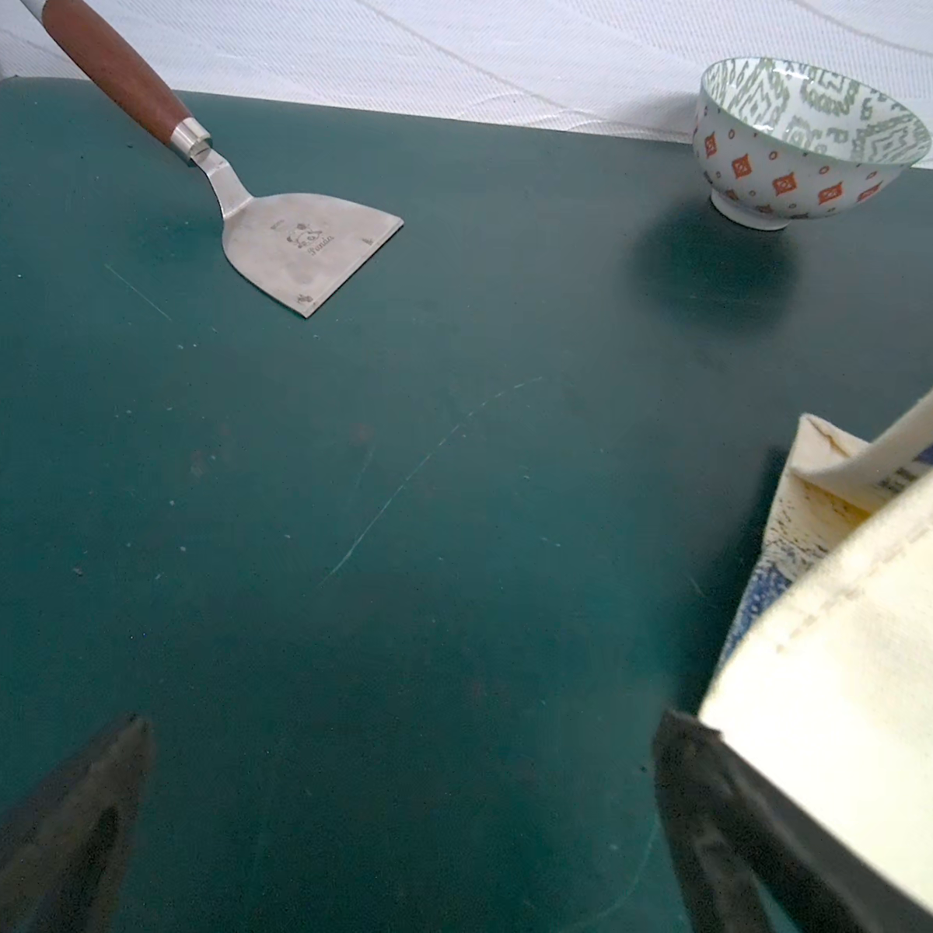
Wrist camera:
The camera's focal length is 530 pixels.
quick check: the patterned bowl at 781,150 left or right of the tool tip Hmm, right.
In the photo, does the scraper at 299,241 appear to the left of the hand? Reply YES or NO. YES
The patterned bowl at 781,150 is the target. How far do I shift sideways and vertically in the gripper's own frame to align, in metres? Move the gripper 0.188 m right and 0.099 m up.
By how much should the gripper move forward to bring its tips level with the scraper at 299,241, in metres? 0.229 m.
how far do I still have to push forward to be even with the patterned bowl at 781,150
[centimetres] That'd be 23.5 cm.
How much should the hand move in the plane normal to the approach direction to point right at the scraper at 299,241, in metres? Aligning the claw with the scraper at 299,241 in the gripper's own frame takes 0.054 m left and 0.060 m up.
